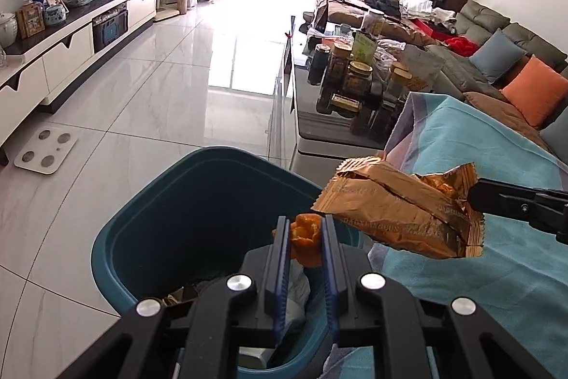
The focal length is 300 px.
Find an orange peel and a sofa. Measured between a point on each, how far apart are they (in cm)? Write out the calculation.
Orange peel: pixel (304, 241), depth: about 12.1 cm
Sofa: pixel (538, 64), depth: about 145.3 cm
Difference in the image plane: about 166.0 cm
Depth difference = 145.3 - 12.1 = 133.2 cm
Total distance = sqrt(difference in the image plane^2 + depth difference^2) = sqrt(166.0^2 + 133.2^2) = 212.8 cm
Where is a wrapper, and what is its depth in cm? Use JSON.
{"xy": [398, 209], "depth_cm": 15.8}
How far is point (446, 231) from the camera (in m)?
0.16
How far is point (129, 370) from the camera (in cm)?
4.2
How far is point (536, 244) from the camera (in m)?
0.21
